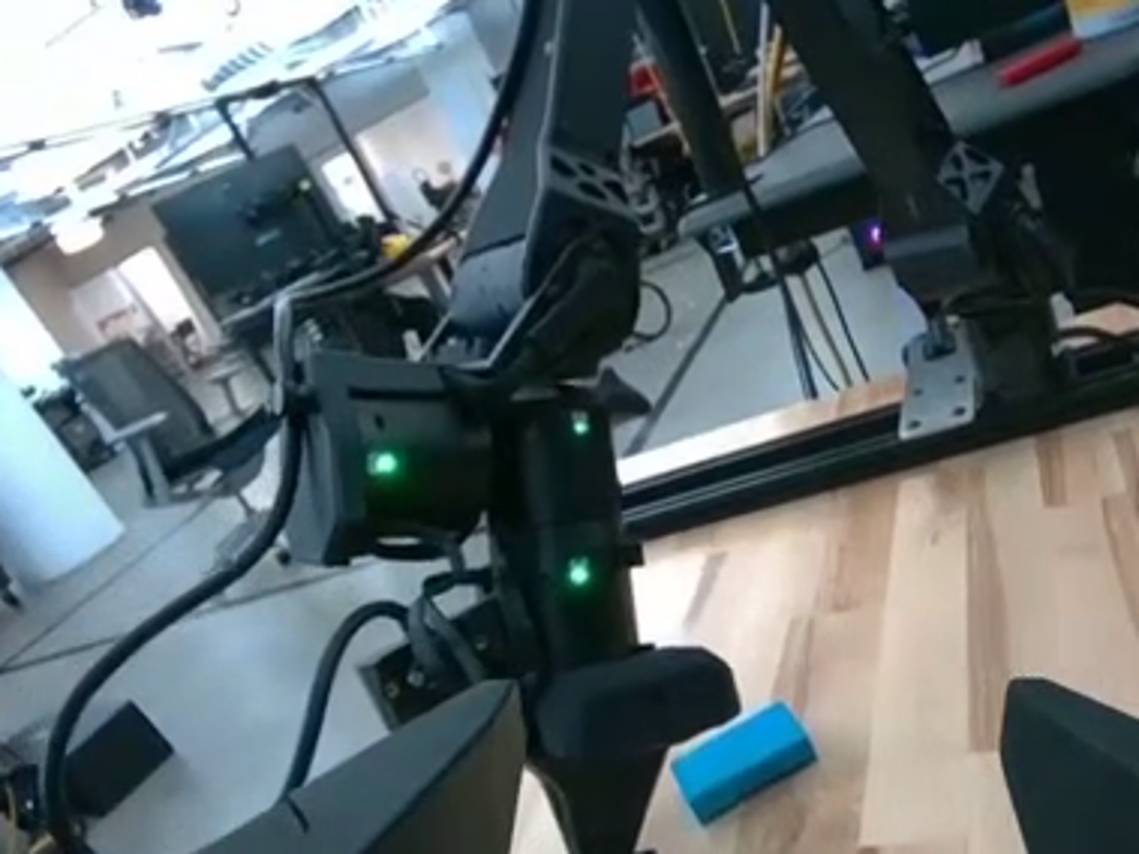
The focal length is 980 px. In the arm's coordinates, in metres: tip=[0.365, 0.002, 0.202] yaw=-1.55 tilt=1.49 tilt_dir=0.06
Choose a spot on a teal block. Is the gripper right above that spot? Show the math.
Teal block: at (740, 759)
Where the gripper would land: below the picture
Error right in the picture ≈ -0.070 m
Error up in the picture ≈ 0.266 m
Picture right, in the arm's axes = (cos(yaw), sin(yaw)) = (cos(-1.55), sin(-1.55)) = (0.021, -1.000)
Picture up, in the arm's axes = (-sin(yaw), cos(yaw)) = (1.000, 0.021)
Move = error right × picture right + error up × picture up = -0.070 × (0.021, -1.000) + 0.266 × (1.000, 0.021) = (0.265, 0.076) m
Target = tip + move = (0.365, 0.002) + (0.265, 0.076) = (0.630, 0.078) m
Length of the move = √(0.265² + 0.076²) = 0.276 m
Lined up (within 0.02 m)? 0.276 ≥ 0.02, so no
